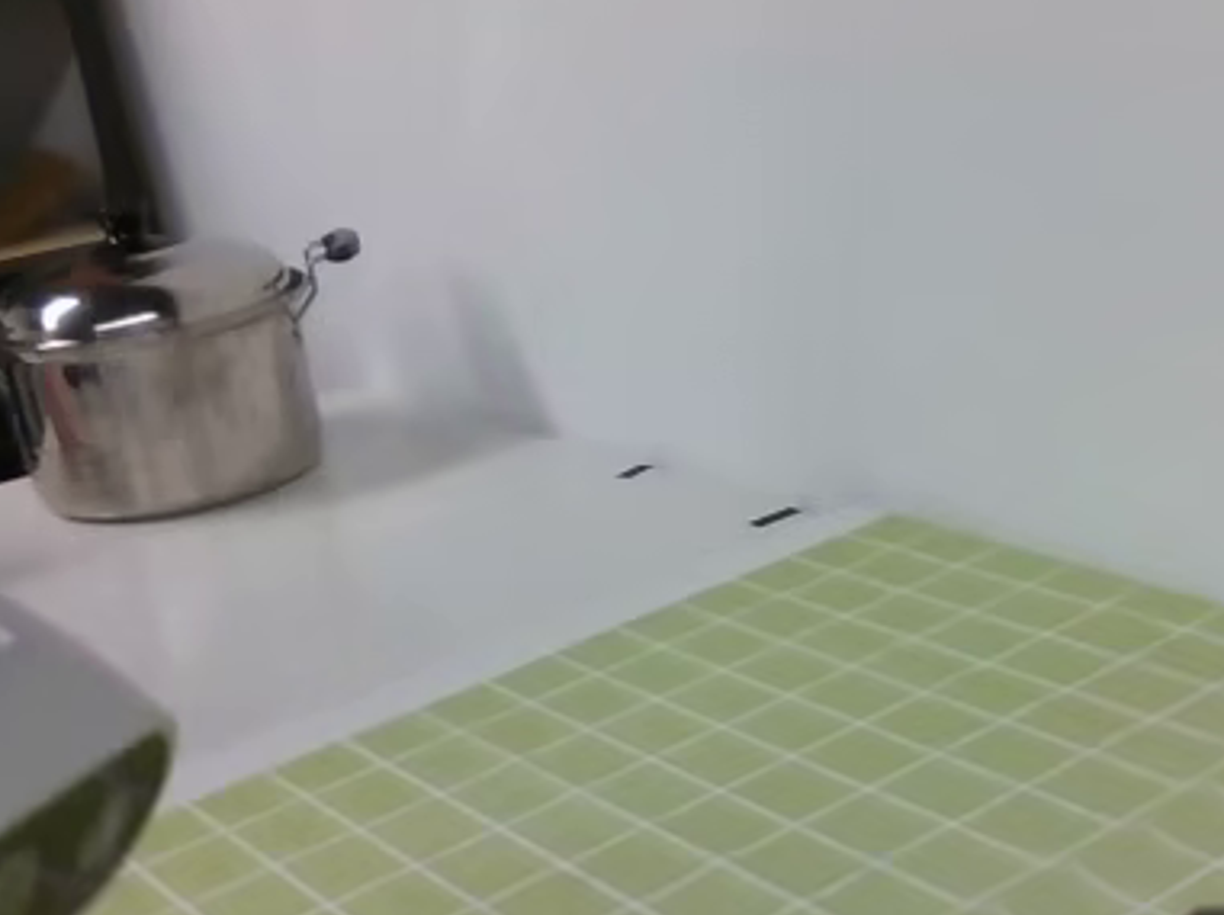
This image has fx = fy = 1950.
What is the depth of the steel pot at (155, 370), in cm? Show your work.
Actual span ≈ 18.2 cm
Opposite edges: (165, 249), (176, 512)
Span in the image = sqrt((176 - 165)^2 + (512 - 249)^2) = 263 px
Distance = focal length * actual span / span in the image = 1950 * 18.2 / 263 = 134.9 cm
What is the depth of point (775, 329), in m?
1.123
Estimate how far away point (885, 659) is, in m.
0.909
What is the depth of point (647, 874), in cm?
74.6
